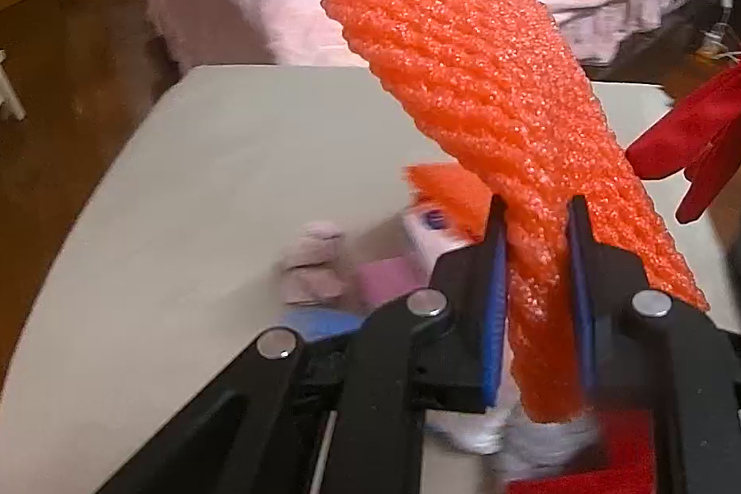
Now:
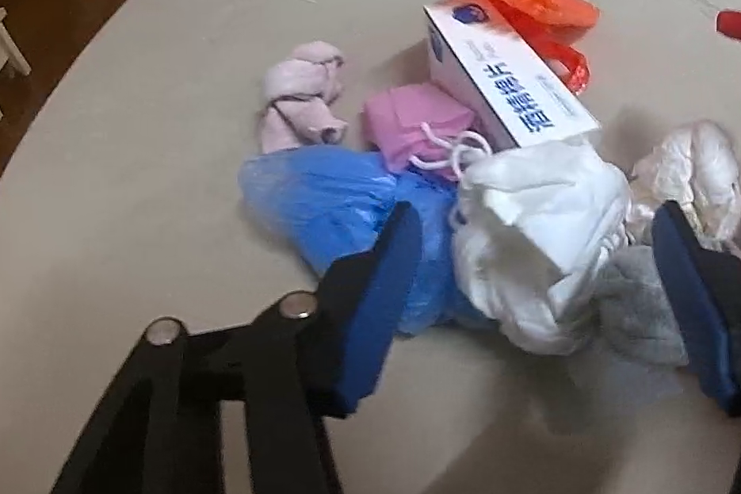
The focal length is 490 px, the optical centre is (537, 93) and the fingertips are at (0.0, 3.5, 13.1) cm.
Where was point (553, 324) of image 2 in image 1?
[491, 443]
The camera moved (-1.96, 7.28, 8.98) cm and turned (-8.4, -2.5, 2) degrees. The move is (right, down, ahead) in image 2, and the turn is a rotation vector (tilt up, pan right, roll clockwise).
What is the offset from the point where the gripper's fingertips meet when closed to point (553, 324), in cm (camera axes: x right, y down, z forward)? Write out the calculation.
Match in image 1: (491, 443)
Lens distortion: too large to triangulate
Depth ≈ 12.7 cm
Right of the camera ≈ 0.4 cm
Down from the camera ≈ 6.5 cm
From the fingertips = (right, down, depth) - fingertips = (0.4, 6.5, 12.7) - (0.0, 3.5, 13.1) = (0.4, 3.0, -0.4) cm
Would the fingertips close on that exact spot? no
